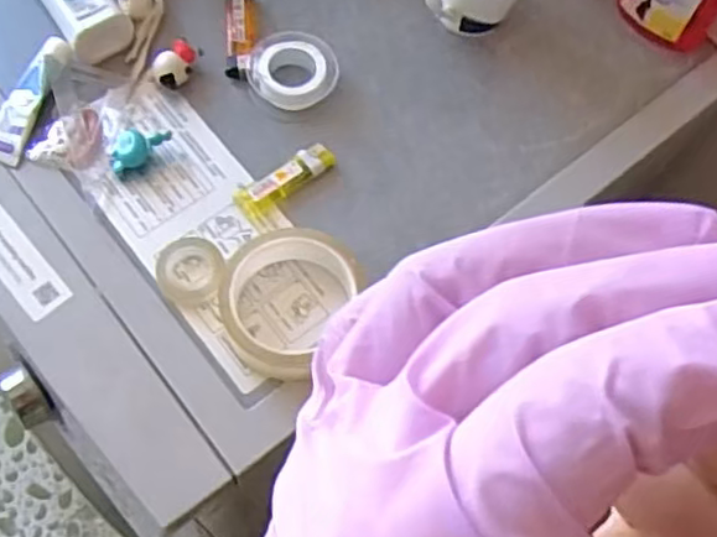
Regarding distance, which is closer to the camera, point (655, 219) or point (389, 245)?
point (655, 219)

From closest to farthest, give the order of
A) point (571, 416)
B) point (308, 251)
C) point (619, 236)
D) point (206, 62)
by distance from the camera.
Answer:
point (571, 416) → point (619, 236) → point (308, 251) → point (206, 62)

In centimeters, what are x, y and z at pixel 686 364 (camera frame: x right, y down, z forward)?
(3.8, 1.1, 9.7)

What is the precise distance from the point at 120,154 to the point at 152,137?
0.03 metres

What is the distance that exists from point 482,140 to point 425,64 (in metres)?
0.08

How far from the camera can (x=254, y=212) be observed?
0.56 m

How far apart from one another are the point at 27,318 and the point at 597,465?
48.6 centimetres

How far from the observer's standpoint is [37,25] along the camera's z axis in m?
0.61

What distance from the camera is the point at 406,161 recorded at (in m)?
0.59

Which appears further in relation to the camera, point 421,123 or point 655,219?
point 421,123

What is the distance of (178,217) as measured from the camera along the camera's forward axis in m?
0.56

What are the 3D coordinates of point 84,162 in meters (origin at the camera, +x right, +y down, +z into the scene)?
(-0.198, -0.077, 0.563)

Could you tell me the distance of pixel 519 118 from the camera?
613 millimetres

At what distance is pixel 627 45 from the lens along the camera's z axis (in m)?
0.66

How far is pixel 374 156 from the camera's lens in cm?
59.3

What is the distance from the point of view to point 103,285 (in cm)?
53.0

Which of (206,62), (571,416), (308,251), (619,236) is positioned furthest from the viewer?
(206,62)

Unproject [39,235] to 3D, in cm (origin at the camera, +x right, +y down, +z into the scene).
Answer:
(-22.3, -2.3, 54.3)

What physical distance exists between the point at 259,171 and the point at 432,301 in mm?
462

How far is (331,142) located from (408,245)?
0.10m

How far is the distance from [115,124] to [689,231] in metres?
0.51

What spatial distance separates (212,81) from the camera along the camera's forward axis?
60.0 cm

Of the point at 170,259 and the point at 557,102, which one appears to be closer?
the point at 170,259
